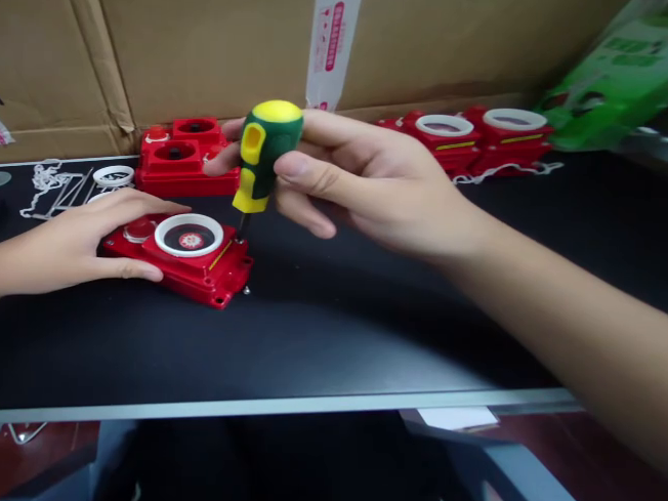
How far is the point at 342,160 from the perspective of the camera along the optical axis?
0.195 meters

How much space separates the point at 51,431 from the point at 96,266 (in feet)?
3.190

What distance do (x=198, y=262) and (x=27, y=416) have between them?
18.3 centimetres

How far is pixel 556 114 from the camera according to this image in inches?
20.87

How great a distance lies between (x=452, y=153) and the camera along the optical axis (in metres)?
0.439

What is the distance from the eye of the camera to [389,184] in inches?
7.27

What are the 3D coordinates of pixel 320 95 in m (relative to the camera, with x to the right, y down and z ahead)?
(-0.009, -0.257, 0.414)

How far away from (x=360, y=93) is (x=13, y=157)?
1.606 ft

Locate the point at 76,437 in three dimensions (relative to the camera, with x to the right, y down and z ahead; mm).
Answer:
(-630, 663, 734)

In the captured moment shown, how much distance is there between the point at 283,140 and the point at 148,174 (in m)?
0.225

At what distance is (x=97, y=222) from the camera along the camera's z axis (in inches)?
7.39

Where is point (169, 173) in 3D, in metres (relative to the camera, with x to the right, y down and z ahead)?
(-0.163, -0.108, 0.309)

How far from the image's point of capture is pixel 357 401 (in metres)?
0.280

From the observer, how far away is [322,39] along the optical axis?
348 mm

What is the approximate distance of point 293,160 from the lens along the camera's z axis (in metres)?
0.163

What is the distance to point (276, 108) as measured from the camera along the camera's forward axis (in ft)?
0.469

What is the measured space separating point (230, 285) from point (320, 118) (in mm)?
175

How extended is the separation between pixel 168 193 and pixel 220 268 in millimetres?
151
